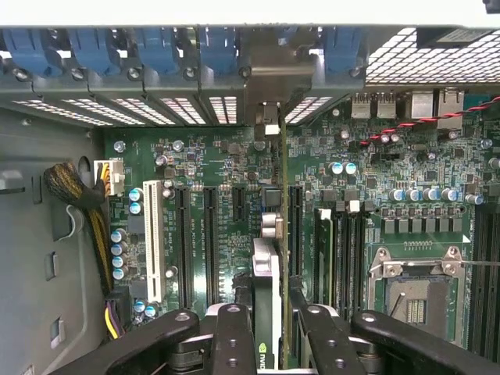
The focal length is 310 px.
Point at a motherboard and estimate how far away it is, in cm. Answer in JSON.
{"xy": [380, 218], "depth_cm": 23.0}
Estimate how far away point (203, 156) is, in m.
0.222
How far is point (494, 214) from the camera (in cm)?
22.8
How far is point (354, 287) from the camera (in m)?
0.232
